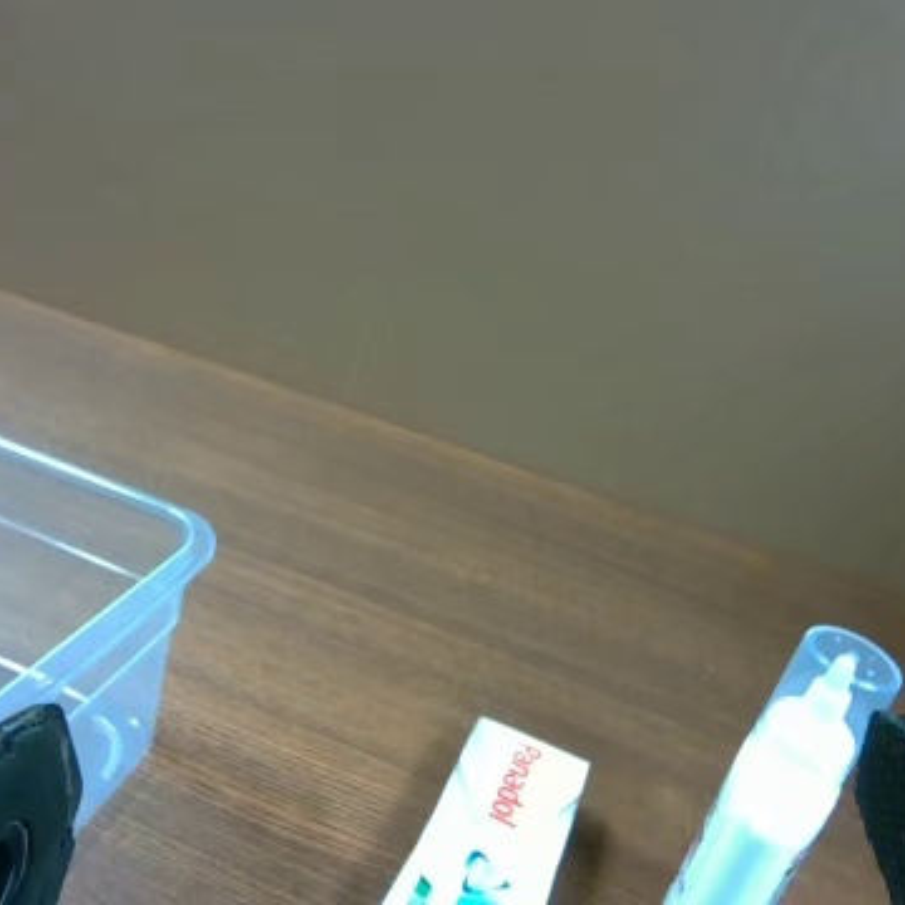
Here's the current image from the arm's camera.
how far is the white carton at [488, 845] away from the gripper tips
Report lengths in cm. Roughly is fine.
approx. 22 cm

